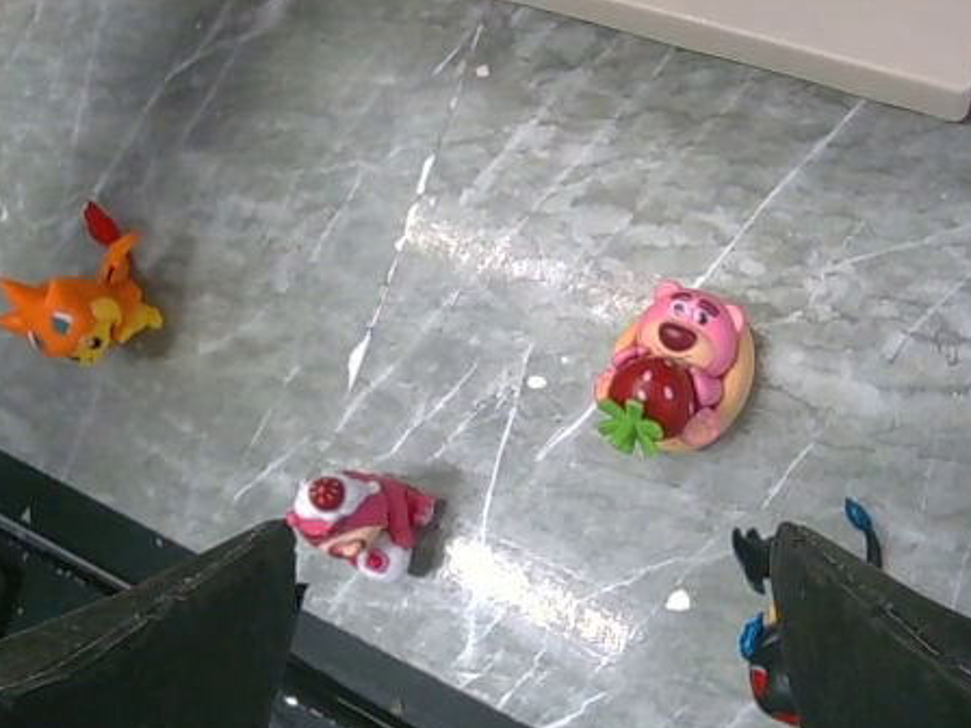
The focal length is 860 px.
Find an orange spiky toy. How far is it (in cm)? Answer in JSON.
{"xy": [72, 319], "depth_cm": 37.4}
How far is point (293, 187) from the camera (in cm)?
40.4
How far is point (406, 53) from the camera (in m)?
0.39
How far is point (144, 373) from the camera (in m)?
0.42
